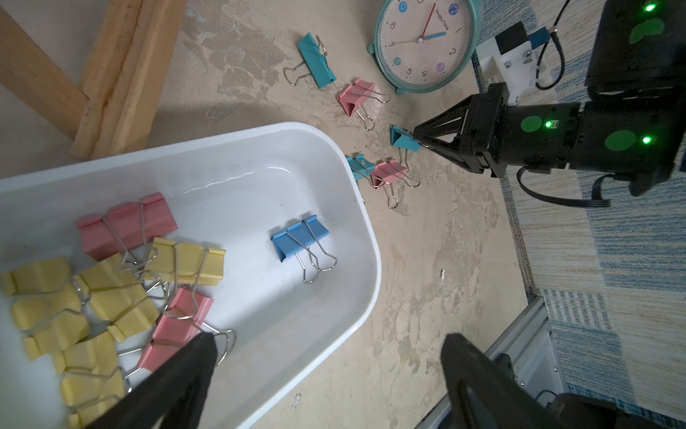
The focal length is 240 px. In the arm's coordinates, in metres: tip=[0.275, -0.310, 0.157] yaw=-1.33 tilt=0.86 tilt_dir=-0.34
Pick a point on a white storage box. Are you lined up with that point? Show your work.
White storage box: pixel (371, 237)
Where the gripper would land if it went straight down: (246, 301)
Gap right in the image ≈ 0.088 m
Gap up in the image ≈ 0.052 m
Image right, in the arm's axes = (cos(yaw), sin(yaw)) = (cos(-1.33), sin(-1.33)) = (0.238, -0.971)
Image up, in the arm's axes = (-sin(yaw), cos(yaw)) = (0.971, 0.238)
Move = gap right × image right + gap up × image up = 0.088 × (0.238, -0.971) + 0.052 × (0.971, 0.238) = (0.071, -0.073) m
New position = tip + move = (0.275, -0.310) + (0.071, -0.073) = (0.346, -0.383) m
Distance to move = √(0.071² + (-0.073)²) = 0.102 m
Lined up (within 0.02 m)? 0.102 ≥ 0.02, so no
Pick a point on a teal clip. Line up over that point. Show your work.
Teal clip: pixel (403, 138)
Where the gripper would land if it went straight down: (246, 301)
Gap right in the image ≈ 0.197 m
Gap up in the image ≈ 0.193 m
Image right, in the arm's axes = (cos(yaw), sin(yaw)) = (cos(-1.33), sin(-1.33)) = (0.238, -0.971)
Image up, in the arm's axes = (-sin(yaw), cos(yaw)) = (0.971, 0.238)
Move = gap right × image right + gap up × image up = 0.197 × (0.238, -0.971) + 0.193 × (0.971, 0.238) = (0.234, -0.145) m
New position = tip + move = (0.275, -0.310) + (0.234, -0.145) = (0.509, -0.455) m
Distance to move = √(0.234² + (-0.145)²) = 0.275 m
Already lined up (within 0.02 m)? 0.275 ≥ 0.02, so no
